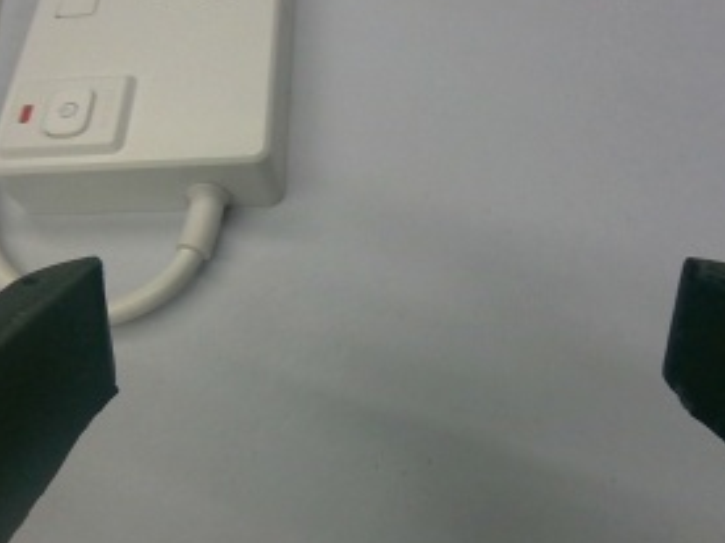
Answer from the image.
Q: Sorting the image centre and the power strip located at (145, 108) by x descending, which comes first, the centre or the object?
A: the centre
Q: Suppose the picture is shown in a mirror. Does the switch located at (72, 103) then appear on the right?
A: yes
